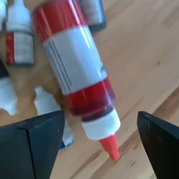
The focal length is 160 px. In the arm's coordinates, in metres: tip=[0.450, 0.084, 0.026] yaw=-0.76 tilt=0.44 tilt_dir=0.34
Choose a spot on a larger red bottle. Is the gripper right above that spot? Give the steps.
Larger red bottle: pixel (70, 59)
Spot straight below the gripper: (103, 117)
Error right in the image ≈ -0.023 m
Error up in the image ≈ 0.037 m
Image right, in the arm's axes = (cos(yaw), sin(yaw)) = (cos(-0.76), sin(-0.76)) = (0.725, -0.689)
Image up, in the arm's axes = (-sin(yaw), cos(yaw)) = (0.689, 0.725)
Move = error right · image right + error up · image up = -0.023 · (0.725, -0.689) + 0.037 · (0.689, 0.725) = (0.009, 0.043) m
Goal = tip + move = (0.450, 0.084) + (0.009, 0.043) = (0.459, 0.127) m
Distance to move = √(0.009² + 0.043²) = 0.044 m
Lined up (within 0.02 m)? 0.044 ≥ 0.02, so no
